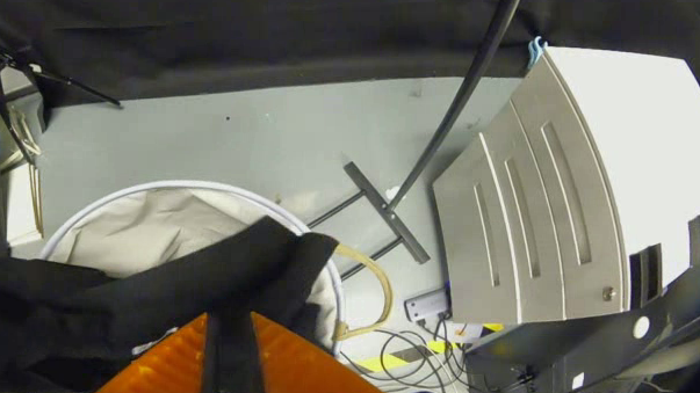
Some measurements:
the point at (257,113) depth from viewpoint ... 1057 mm
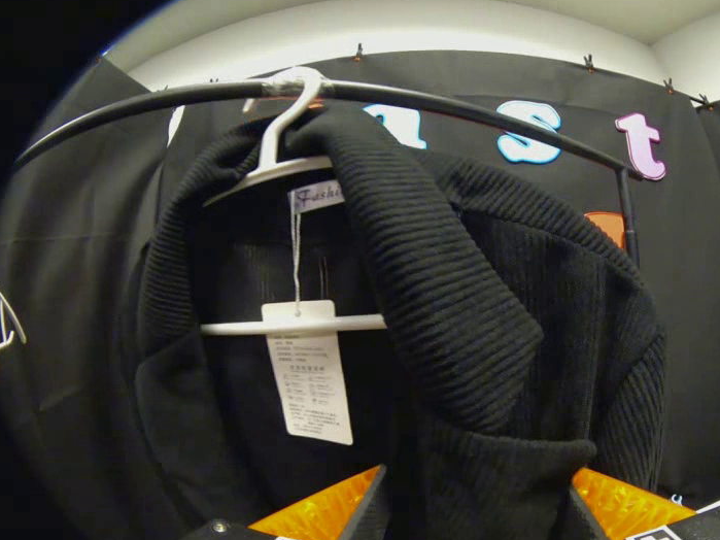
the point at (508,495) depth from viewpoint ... 85 mm
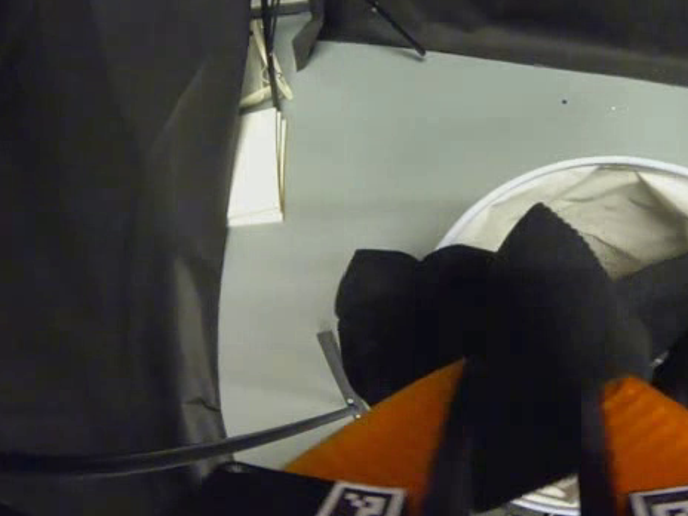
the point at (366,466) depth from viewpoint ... 98 mm
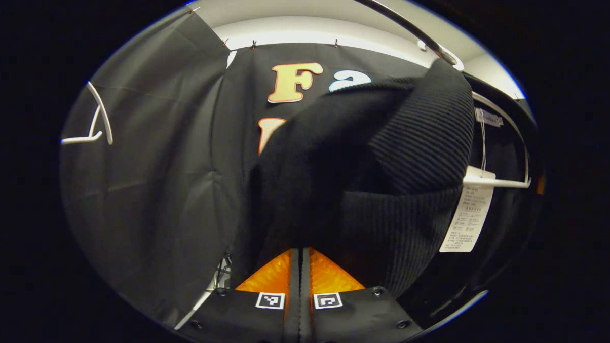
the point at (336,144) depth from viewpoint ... 117 mm
